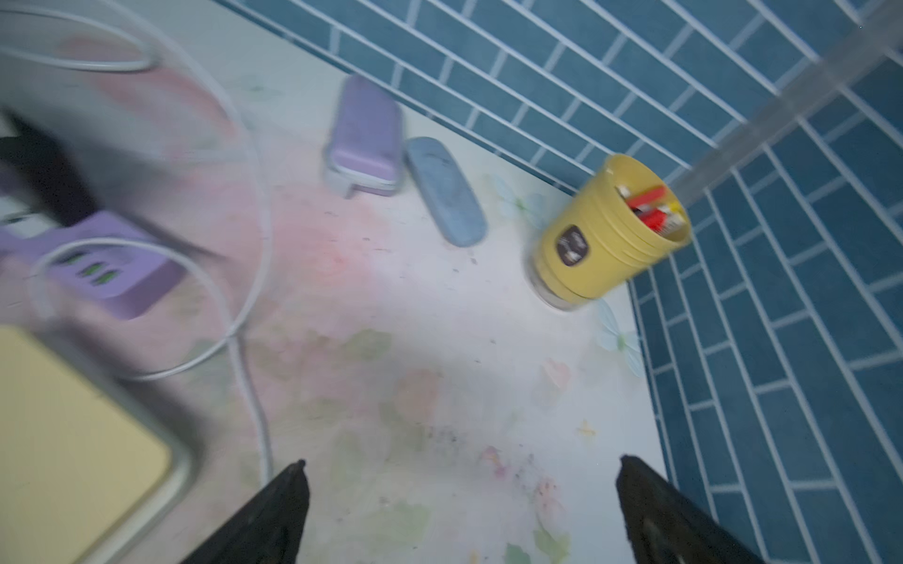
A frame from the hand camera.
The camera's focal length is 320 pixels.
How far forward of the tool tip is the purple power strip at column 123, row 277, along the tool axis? 5.5 inches.
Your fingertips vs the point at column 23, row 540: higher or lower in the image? Higher.
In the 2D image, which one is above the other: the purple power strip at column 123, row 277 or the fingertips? The purple power strip at column 123, row 277.
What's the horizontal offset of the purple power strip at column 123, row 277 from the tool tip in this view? 9.3 inches left.
